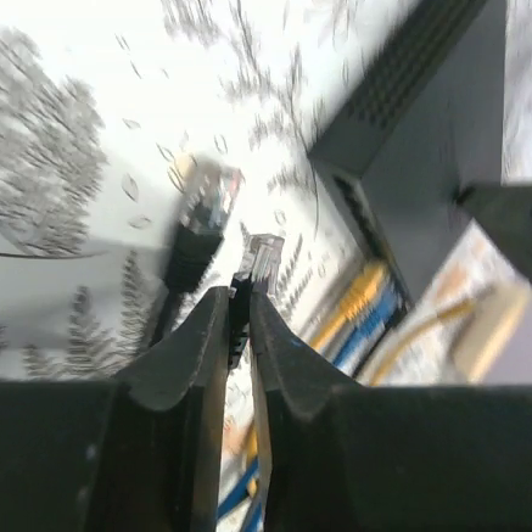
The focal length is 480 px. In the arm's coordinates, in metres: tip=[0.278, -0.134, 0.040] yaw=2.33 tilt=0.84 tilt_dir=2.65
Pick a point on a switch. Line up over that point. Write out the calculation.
Switch: pixel (416, 130)
Going straight down, the gripper lands at: (197, 274)
Offset right in the image: about 0.093 m
Offset up in the image: about 0.029 m
Image right, in the arm's axes = (cos(yaw), sin(yaw)) = (cos(2.33), sin(2.33)) = (-0.688, 0.725)
Image up, in the arm's axes = (-sin(yaw), cos(yaw)) = (-0.725, -0.688)
Move = offset right * image right + offset up * image up = 0.093 * (-0.688, 0.725) + 0.029 * (-0.725, -0.688) = (-0.085, 0.047) m
Target = tip + move = (0.278, -0.134) + (-0.085, 0.047) = (0.193, -0.087) m
Distance to move = sqrt((-0.085)^2 + 0.047^2) = 0.097 m
Already lined up (within 0.02 m)? 0.097 >= 0.02, so no
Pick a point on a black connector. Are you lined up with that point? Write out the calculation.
Black connector: pixel (200, 222)
Going straight down, the gripper lands at: (197, 274)
Offset right in the image: about 0.005 m
Offset up in the image: about 0.017 m
Image right, in the arm's axes = (cos(yaw), sin(yaw)) = (cos(2.33), sin(2.33)) = (-0.688, 0.725)
Image up, in the arm's axes = (-sin(yaw), cos(yaw)) = (-0.725, -0.688)
Move = offset right * image right + offset up * image up = 0.005 * (-0.688, 0.725) + 0.017 * (-0.725, -0.688) = (-0.016, -0.008) m
Target = tip + move = (0.278, -0.134) + (-0.016, -0.008) = (0.262, -0.142) m
Distance to move = sqrt((-0.016)^2 + (-0.008)^2) = 0.018 m
Lined up (within 0.02 m)? 0.018 < 0.02, so yes
